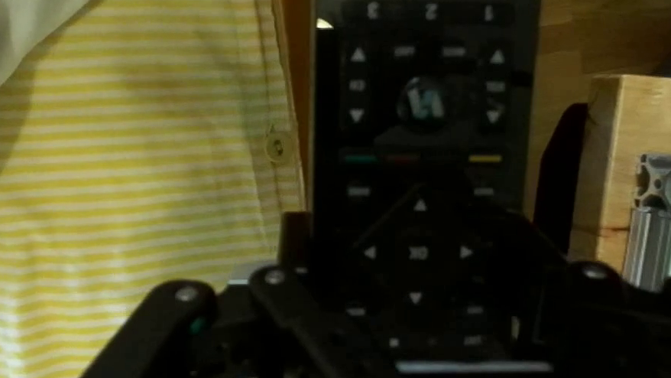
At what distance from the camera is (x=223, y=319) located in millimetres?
115

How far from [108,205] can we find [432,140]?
20.0 cm

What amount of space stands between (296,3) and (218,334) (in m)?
0.131

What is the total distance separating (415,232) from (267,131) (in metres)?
0.173

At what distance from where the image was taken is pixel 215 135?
0.300 meters

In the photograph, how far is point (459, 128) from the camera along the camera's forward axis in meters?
0.152

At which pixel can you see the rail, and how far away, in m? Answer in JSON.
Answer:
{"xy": [298, 38], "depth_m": 0.200}

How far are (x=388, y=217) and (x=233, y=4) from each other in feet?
0.609

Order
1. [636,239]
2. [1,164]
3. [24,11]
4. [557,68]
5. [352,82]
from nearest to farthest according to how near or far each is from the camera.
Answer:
[352,82], [24,11], [1,164], [636,239], [557,68]

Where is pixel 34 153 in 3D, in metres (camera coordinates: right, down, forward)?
(-0.153, -0.018, 0.275)

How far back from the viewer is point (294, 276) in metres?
0.123

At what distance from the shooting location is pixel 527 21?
149mm

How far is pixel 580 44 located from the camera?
1.274 metres

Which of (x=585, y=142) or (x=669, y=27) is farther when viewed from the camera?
(x=669, y=27)

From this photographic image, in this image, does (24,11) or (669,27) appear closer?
(24,11)

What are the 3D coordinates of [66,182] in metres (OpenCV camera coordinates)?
(-0.139, -0.003, 0.281)

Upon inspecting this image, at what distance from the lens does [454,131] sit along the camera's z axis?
15.2 centimetres

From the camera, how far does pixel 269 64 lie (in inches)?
12.03
